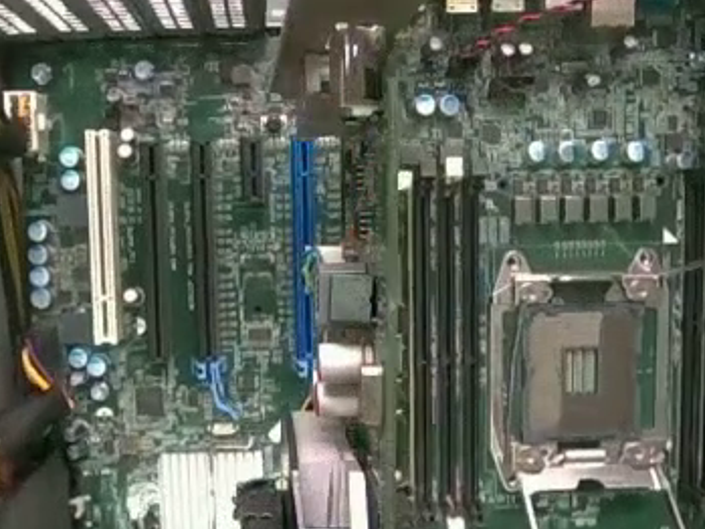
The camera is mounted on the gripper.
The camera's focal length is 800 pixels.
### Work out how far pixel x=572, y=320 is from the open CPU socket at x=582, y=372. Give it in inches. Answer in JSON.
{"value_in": 0.9}

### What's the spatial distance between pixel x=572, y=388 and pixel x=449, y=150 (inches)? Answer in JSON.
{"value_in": 4.5}

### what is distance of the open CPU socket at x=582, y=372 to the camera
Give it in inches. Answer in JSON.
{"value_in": 13.7}

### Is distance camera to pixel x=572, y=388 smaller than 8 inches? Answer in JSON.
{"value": false}

